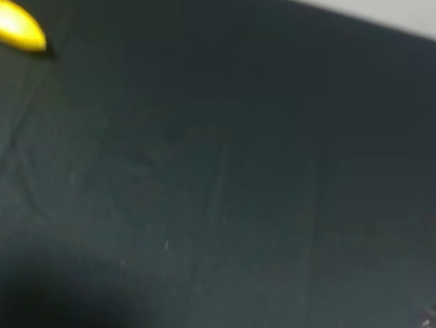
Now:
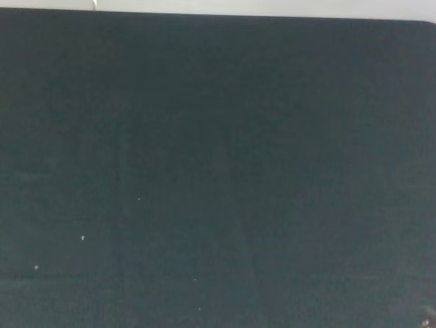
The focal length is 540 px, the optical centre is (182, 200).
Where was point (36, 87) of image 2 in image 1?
[158, 62]
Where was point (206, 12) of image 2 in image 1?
[351, 1]
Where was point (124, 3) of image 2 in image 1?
out of view
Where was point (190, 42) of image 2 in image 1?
[322, 38]
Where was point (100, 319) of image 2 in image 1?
[160, 325]
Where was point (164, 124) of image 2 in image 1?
[266, 136]
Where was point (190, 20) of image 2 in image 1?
[330, 8]
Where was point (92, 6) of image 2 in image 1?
out of view
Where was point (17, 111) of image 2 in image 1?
[135, 88]
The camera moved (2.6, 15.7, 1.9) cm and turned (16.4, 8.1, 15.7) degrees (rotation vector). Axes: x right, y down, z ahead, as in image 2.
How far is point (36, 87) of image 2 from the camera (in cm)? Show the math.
Same point in image 1: (158, 62)
Lens distortion: small
Without the rotation = (158, 62) rotated by (-16.4, -8.1, -15.7) degrees = (67, 239)
Parallax in y = 239 − 87 = 152 px
Pixels from centre = 239 − 200 = 39 px
Depth = (focal length × move down − pixels from centre × move ahead) / parallax = (540 × 15.7 − 39 × 1.9) / 152 = (8478 − 74.1) / 152 = 8403.9 / 152 = 55.3 cm
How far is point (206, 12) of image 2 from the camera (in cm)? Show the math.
Same point in image 1: (351, 1)
Lens distortion: small
Without the rotation = (351, 1) rotated by (-16.4, -8.1, -15.7) degrees = (228, 141)
Parallax in y = 141 − 12 = 129 px
Pixels from centre = 141 − 200 = -59 px
Depth = (focal length × move down − pixels from centre × move ahead) / parallax = (540 × 15.7 − (-59) × 1.9) / 129 = (8478 − (-112.1)) / 129 = 8590.1 / 129 = 66.6 cm
